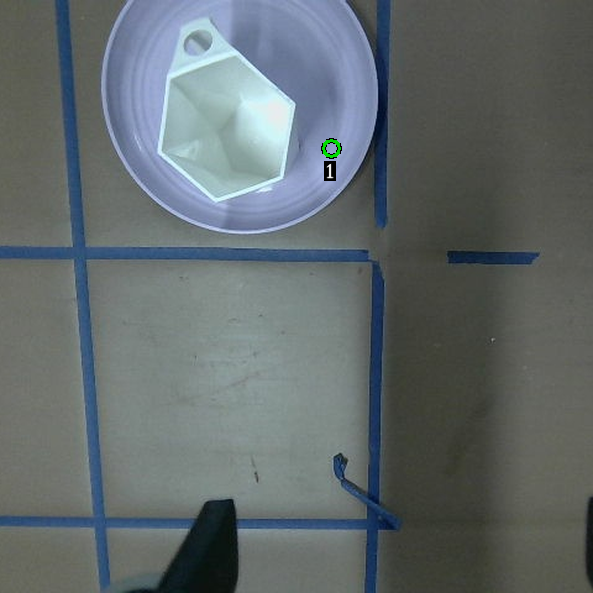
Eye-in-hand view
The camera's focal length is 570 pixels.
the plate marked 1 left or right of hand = Left.
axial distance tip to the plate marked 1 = 11.5 in.
